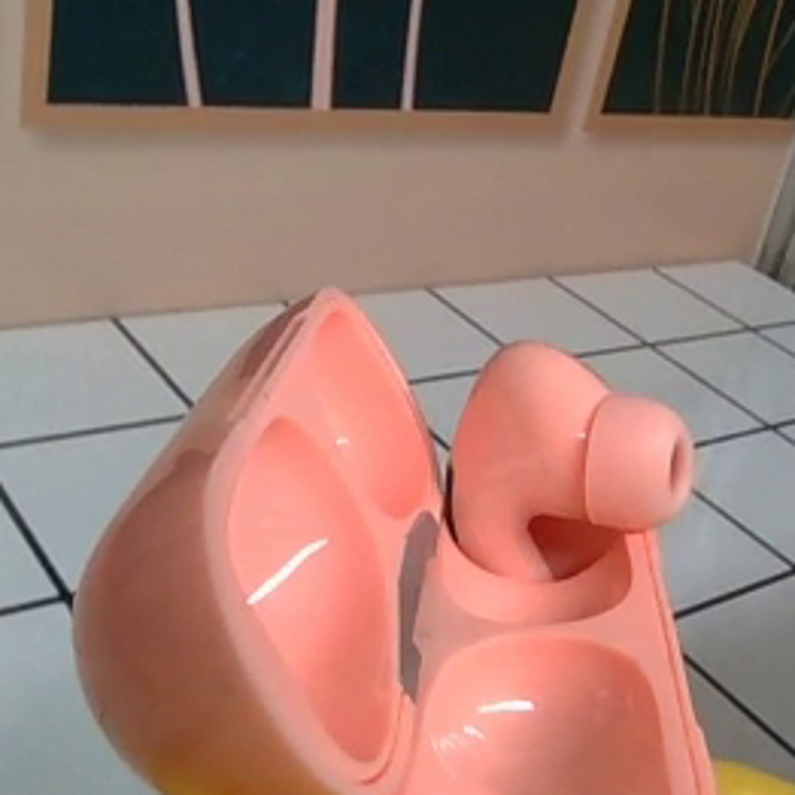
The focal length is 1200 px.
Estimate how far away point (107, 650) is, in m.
0.065
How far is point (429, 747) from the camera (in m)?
0.077
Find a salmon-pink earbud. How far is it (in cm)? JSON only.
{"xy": [550, 447], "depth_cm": 10.2}
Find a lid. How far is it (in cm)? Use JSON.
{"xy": [268, 741], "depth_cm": 6.0}
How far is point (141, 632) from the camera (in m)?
0.063
